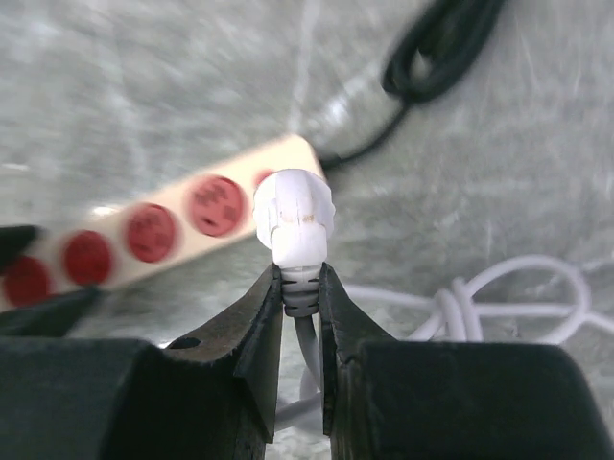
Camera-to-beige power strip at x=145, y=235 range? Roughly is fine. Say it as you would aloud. Twenty-three centimetres
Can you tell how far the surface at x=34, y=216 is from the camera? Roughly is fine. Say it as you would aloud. Twenty-seven centimetres
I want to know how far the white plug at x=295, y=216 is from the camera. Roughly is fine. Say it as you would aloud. Thirteen centimetres
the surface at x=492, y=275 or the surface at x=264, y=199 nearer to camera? The surface at x=264, y=199
